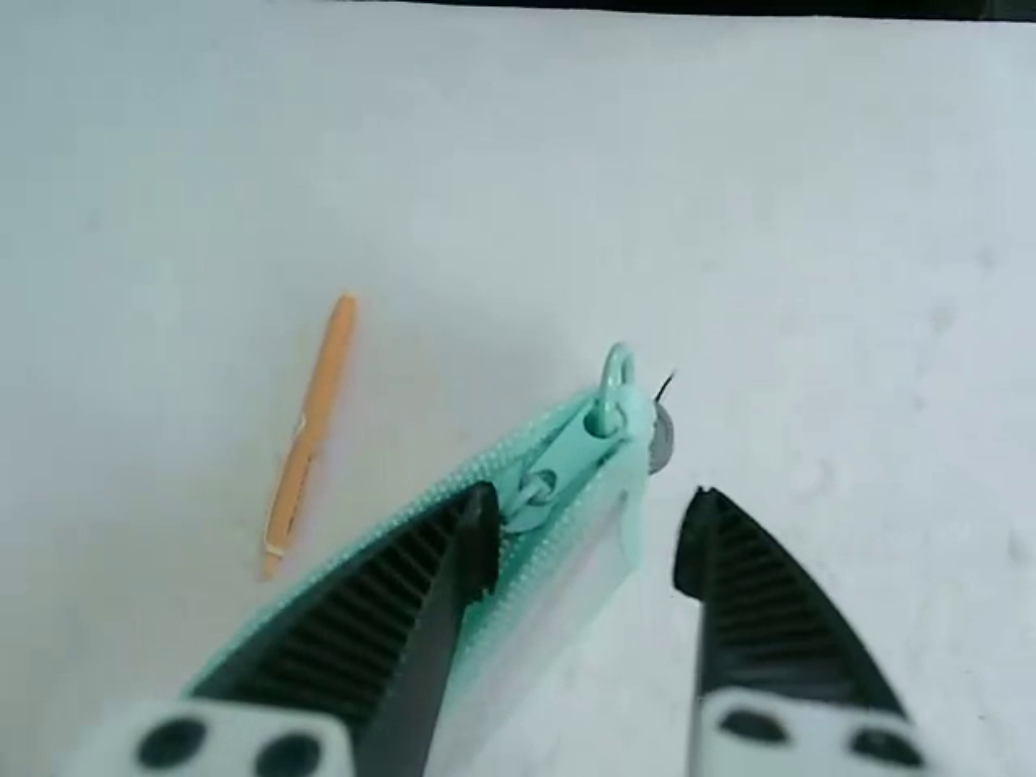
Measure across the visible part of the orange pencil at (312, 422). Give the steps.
Physical size ≈ 13.8 cm
Endpoints: (265, 577), (352, 297)
Size in the image = √((352 − 265)² + (577 − 297)²) = 293 px
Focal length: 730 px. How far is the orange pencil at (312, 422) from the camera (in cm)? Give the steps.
Depth = focal length × physical size / size in the image = 730 × 13.8 / 293 = 34.4 cm
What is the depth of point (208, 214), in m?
0.386
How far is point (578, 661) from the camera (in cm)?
30.5
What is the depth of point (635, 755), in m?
0.293
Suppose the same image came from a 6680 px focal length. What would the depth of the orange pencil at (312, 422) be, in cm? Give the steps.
Depth = focal length × physical size / size in the image = 6680 × 13.8 / 293 = 314.6 cm
